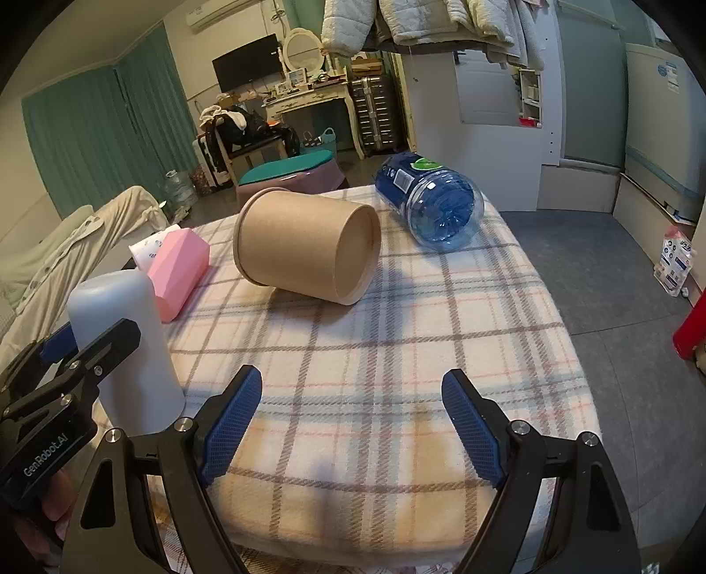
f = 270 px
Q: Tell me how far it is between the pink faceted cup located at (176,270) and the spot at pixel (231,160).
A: Roughly 67.8 inches.
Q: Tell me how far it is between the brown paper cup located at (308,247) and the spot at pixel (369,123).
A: Roughly 86.1 inches.
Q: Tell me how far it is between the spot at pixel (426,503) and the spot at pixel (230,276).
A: Roughly 10.8 inches.
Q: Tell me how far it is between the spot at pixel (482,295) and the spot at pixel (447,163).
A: Roughly 42.3 inches.
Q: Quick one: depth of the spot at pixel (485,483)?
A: Roughly 3.9 inches.
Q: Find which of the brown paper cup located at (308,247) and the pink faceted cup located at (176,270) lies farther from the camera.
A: The pink faceted cup.
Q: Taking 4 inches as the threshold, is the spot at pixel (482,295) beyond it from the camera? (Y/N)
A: Y.
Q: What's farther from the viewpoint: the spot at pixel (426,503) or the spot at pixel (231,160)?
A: The spot at pixel (231,160).
